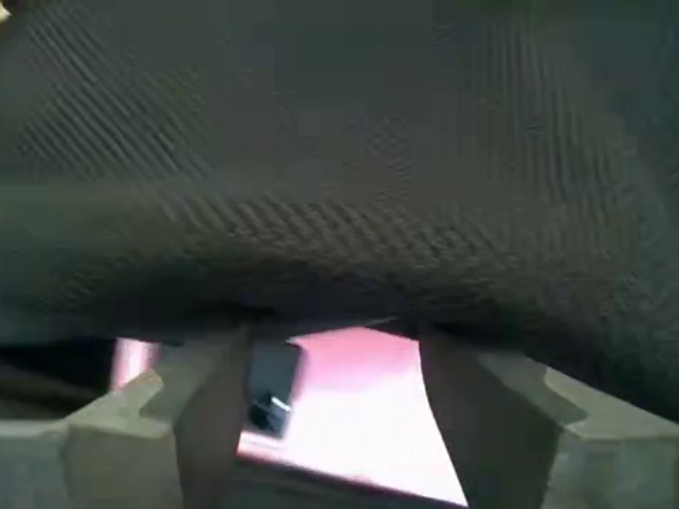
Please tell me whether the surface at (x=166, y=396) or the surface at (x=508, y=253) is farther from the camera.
The surface at (x=508, y=253)

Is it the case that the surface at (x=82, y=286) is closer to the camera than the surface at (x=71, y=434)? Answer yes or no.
No

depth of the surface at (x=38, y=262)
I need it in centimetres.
8.2 cm

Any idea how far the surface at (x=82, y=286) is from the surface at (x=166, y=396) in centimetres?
3.5 cm

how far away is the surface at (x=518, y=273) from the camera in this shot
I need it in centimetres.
8.5 cm

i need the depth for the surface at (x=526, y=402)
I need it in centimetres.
6.8 cm

